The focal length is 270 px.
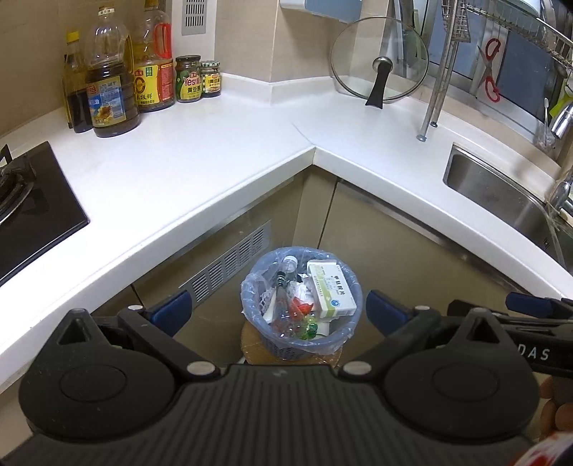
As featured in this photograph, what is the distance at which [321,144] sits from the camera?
47.8cm

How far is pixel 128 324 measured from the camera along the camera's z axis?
7.7cm

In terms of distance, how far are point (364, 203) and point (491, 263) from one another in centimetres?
26.3

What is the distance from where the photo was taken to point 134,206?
12.15 inches

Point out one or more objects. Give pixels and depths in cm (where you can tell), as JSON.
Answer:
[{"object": "black hob", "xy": [32, 201]}, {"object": "clear plastic bottle", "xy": [285, 287]}, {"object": "white-green carton", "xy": [331, 289], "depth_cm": 55.9}, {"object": "glass lid", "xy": [380, 59]}, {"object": "blue bag", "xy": [337, 335], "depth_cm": 50.7}]

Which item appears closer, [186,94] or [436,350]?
[436,350]

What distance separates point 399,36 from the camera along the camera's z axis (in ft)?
2.298

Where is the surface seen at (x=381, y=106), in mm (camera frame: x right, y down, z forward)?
(322, -384, 757)

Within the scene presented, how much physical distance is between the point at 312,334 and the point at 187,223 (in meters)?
0.386

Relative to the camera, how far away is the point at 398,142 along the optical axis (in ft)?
1.827

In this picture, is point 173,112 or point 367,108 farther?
point 367,108

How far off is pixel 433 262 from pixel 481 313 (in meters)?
0.426

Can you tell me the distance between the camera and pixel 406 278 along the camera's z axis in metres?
0.499

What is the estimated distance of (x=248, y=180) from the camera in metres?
0.364

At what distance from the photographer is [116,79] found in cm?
38.6

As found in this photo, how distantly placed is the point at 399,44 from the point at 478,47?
0.290 meters

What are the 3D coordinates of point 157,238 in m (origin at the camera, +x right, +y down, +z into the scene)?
(-0.137, 0.012, 0.279)
